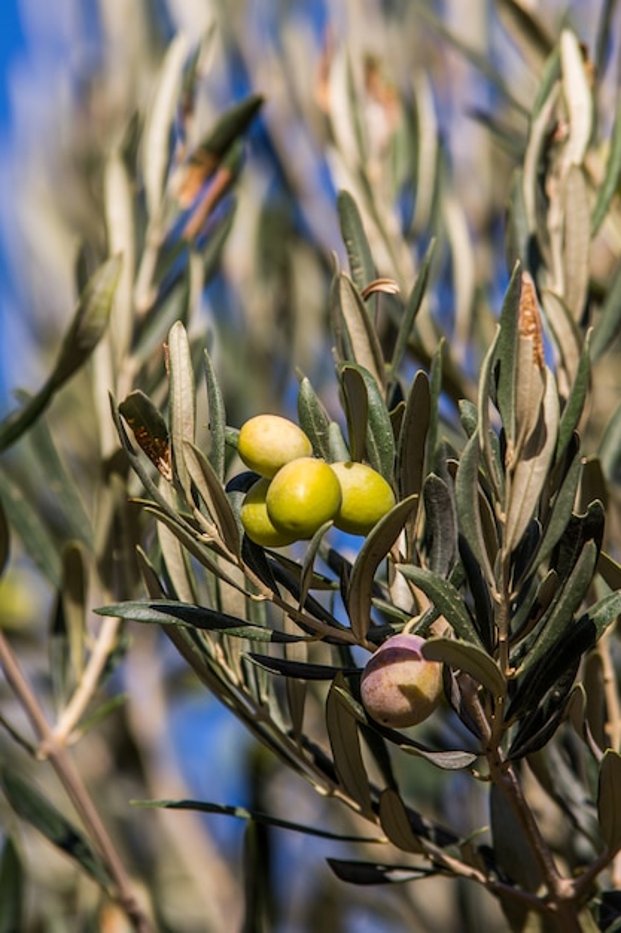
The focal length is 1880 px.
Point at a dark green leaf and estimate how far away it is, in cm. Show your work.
Position in the image: (250, 816)
Endpoints: (131, 801), (379, 839)
Size in pixels = √((379 - 131)² + (839 - 801)²) = 251 px
True size ≈ 6.2 cm
Depth = focal length × true size / size in pixels = 1880 × 6.2 / 251 = 46.4 cm
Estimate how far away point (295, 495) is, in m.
0.367
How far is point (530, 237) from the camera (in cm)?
55.4
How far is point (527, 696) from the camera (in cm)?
40.5
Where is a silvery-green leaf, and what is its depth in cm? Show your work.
Position in the image: (532, 467)
Endpoints: (508, 549), (553, 376)
Size in pixels = √((553 - 508)² + (549 - 376)²) = 179 px
True size ≈ 3.7 cm
Depth = focal length × true size / size in pixels = 1880 × 3.7 / 179 = 38.9 cm
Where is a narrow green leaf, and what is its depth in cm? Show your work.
Position in the image: (192, 619)
Endpoints: (96, 610), (304, 637)
Size in pixels = √((304 - 96)² + (637 - 610)²) = 210 px
True size ≈ 4.5 cm
Depth = focal length × true size / size in pixels = 1880 × 4.5 / 210 = 40.3 cm
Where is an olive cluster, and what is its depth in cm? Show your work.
Position in the image: (304, 486)
Endpoints: (240, 456), (380, 517)
Size in pixels = √((380 - 240)² + (517 - 456)²) = 153 px
True size ≈ 3.1 cm
Depth = focal length × true size / size in pixels = 1880 × 3.1 / 153 = 38.1 cm
